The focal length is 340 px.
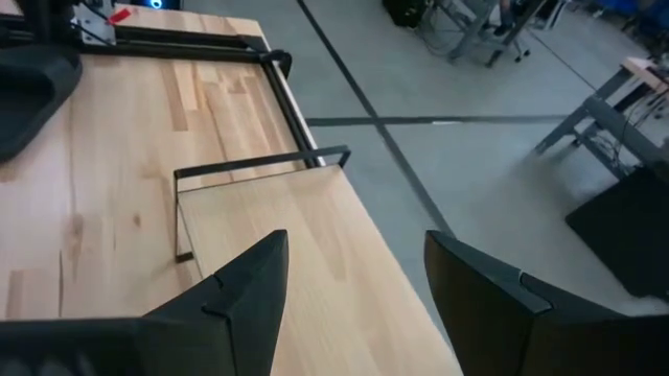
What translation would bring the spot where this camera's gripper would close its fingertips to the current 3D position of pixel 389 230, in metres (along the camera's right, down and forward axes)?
(0.282, 0.211, 1.646)

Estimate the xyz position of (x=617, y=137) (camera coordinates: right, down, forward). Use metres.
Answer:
(1.947, -0.330, 2.305)

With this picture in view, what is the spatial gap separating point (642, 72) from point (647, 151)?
1.667ft

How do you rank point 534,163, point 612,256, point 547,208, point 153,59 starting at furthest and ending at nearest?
point 534,163 → point 547,208 → point 612,256 → point 153,59

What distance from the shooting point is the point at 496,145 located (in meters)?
2.618

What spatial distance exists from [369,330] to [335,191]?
0.161 meters

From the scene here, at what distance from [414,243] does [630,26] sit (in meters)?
6.804

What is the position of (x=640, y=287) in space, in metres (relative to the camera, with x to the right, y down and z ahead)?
(1.794, 0.596, 1.967)

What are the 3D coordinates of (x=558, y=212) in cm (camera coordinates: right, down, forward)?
(156.6, 18.6, 234.0)

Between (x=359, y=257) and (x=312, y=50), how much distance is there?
8.204 feet

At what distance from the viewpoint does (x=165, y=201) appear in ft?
1.616

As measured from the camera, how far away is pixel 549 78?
3.845m

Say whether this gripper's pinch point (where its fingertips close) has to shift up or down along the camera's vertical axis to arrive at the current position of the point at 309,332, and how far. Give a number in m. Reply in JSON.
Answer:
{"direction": "down", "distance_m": 0.111}

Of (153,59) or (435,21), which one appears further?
(435,21)

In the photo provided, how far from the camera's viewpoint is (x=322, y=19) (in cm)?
297.9

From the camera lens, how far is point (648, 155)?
2.147m

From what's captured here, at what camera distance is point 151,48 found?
26.03 inches

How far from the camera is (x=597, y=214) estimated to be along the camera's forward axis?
211.2 cm

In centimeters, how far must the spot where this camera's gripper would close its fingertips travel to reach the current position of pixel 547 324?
5.8

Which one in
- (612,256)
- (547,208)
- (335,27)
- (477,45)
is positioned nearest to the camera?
(612,256)

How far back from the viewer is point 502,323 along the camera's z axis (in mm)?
69

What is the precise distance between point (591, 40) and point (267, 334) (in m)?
6.756

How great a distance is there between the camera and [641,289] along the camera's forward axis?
1963 mm

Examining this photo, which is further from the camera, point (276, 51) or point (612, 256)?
point (612, 256)

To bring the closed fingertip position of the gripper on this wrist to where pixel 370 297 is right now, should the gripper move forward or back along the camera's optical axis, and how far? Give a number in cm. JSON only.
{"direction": "forward", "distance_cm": 23.1}

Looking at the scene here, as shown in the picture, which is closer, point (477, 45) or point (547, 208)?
point (547, 208)

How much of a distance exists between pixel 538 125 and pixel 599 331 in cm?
356.5
